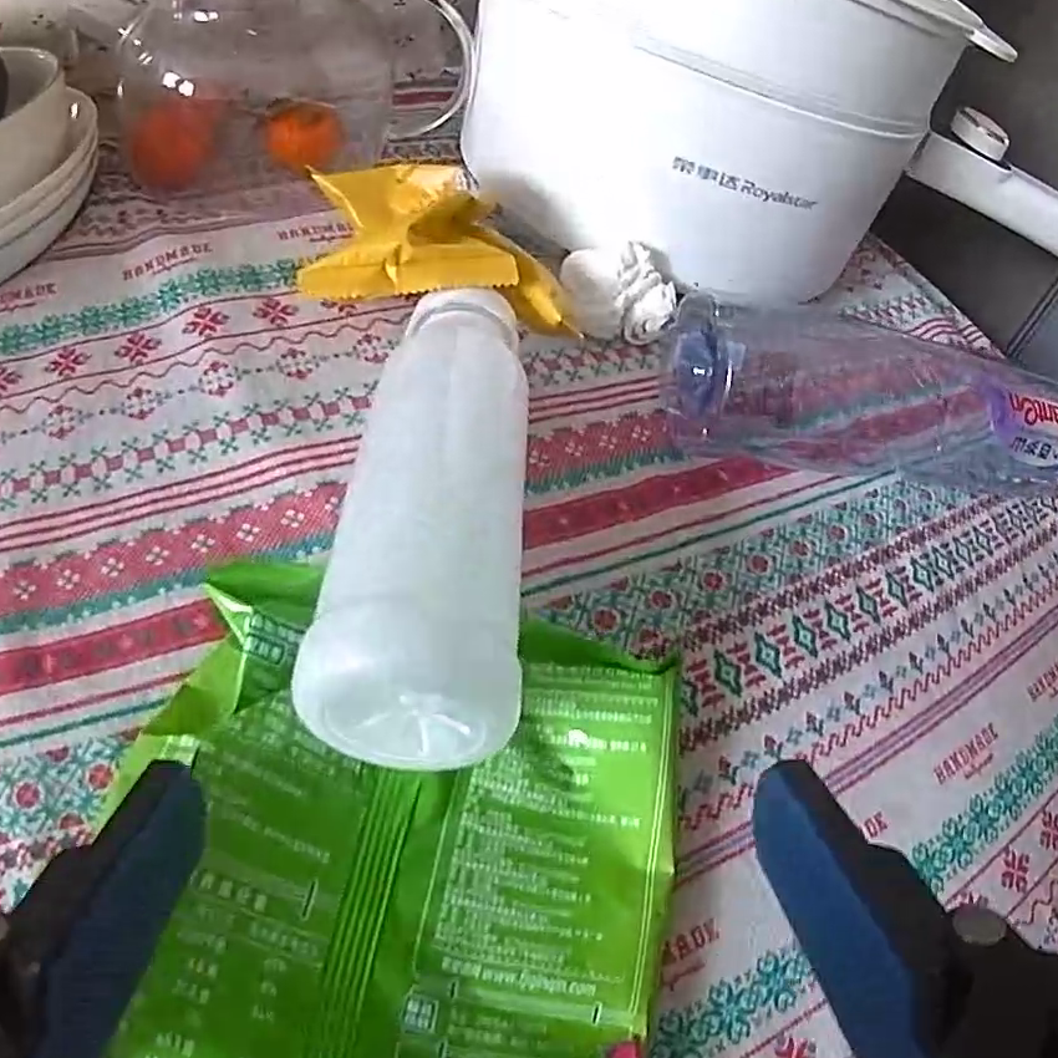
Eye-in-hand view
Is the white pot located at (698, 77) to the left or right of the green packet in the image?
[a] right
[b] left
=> a
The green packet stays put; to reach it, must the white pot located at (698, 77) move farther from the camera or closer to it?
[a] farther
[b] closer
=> b
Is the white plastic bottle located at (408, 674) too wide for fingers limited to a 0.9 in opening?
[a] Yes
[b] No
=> a
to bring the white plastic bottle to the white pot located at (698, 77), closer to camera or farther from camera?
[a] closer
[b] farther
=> b
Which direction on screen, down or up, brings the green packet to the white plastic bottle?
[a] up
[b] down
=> a
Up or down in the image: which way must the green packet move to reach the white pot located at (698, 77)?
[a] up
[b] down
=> a
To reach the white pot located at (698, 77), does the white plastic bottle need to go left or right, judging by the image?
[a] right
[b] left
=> a
